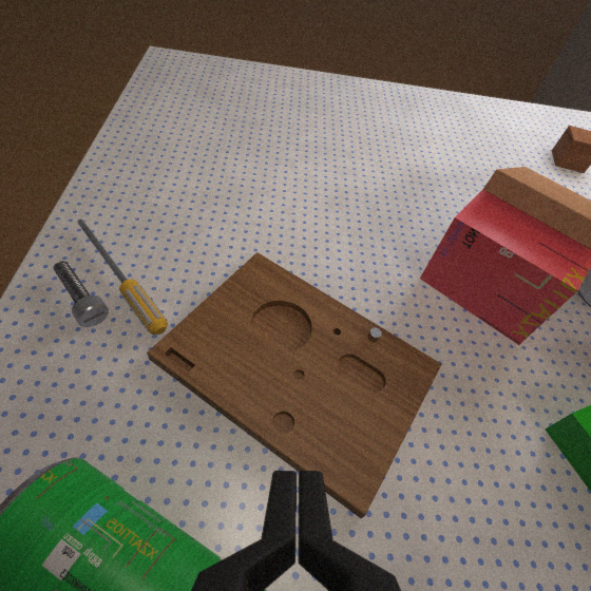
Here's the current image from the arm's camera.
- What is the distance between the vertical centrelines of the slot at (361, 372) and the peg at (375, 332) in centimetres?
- approximately 2.8cm
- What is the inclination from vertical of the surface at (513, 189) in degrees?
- approximately 23 degrees
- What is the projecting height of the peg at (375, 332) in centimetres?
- approximately 0.6cm
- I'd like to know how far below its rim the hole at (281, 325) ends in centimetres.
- approximately 0.6cm
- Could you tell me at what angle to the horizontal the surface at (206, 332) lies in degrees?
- approximately 0 degrees
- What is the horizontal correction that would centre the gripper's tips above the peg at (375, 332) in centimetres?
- approximately 12.6cm
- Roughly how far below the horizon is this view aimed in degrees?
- approximately 52 degrees
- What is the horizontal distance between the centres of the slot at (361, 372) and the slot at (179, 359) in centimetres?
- approximately 11.1cm
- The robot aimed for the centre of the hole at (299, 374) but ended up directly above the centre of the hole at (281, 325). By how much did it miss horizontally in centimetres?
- approximately 3.7cm
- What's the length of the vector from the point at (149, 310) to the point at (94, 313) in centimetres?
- approximately 3.2cm
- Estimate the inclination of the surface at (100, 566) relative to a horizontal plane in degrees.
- approximately 5 degrees
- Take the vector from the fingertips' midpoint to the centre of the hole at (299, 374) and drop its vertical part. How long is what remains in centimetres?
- approximately 8.0cm
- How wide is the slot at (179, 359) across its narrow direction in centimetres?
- approximately 0.6cm
